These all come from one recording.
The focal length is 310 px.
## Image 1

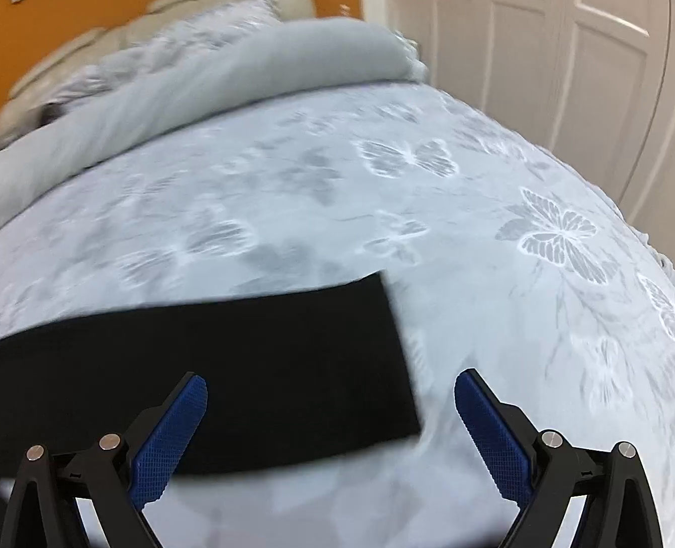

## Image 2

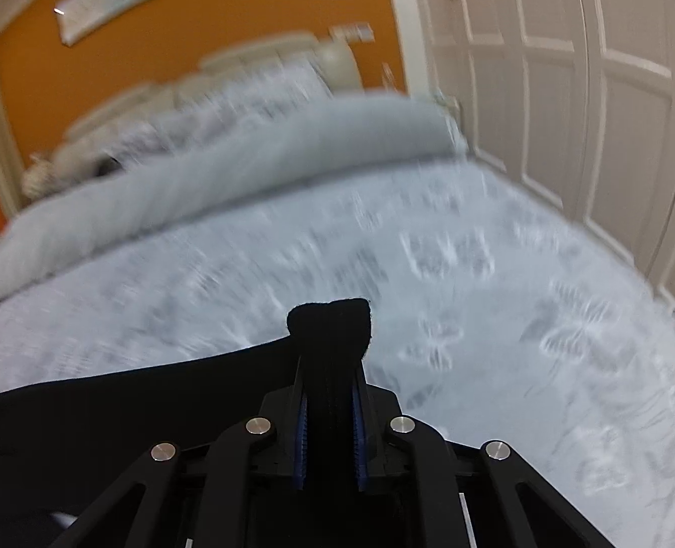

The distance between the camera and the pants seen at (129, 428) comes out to 14 cm.
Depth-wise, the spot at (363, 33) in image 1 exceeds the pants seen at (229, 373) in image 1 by 33 cm.
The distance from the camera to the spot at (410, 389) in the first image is 17 cm.
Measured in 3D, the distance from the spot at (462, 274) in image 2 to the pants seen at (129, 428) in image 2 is 37 cm.
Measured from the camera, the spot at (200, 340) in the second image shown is 35 cm away.
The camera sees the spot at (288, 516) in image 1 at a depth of 13 cm.
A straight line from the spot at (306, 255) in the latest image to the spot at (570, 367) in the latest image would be 37 cm long.
